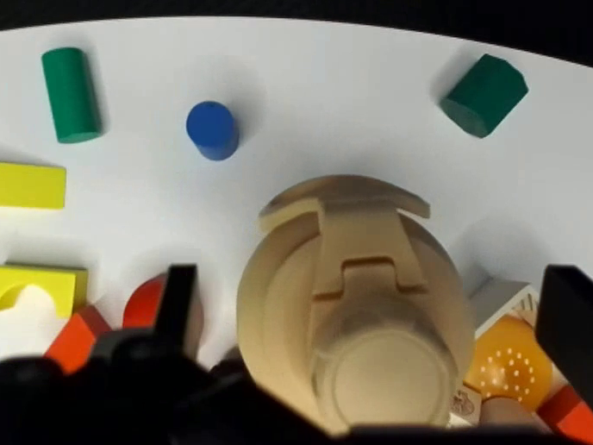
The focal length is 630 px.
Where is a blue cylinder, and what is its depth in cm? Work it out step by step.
Location: (209, 126)
Edges: (194, 143), (232, 116)
Size in pixels = sqrt((232 - 194)^2 + (143 - 116)^2) = 47 px
True size ≈ 3.0 cm
Depth = focal length * true size / size in pixels = 630 * 3.0 / 47 = 40.2 cm
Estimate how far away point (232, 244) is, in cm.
45.8
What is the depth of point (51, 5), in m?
1.324
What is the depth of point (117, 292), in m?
0.460
